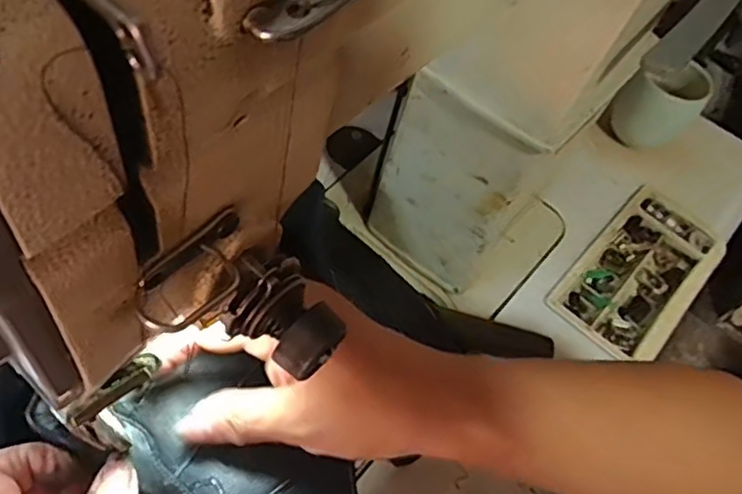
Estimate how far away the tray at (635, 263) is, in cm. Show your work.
Opposite edges: (689, 217), (592, 339)
Physical size ≈ 13.5 cm
Apparent size = √((689 - 592)² + (339 - 217)²) = 156 px
Focal length ≈ 650 px
Depth = focal length × physical size / apparent size = 650 × 13.5 / 156 = 56.2 cm
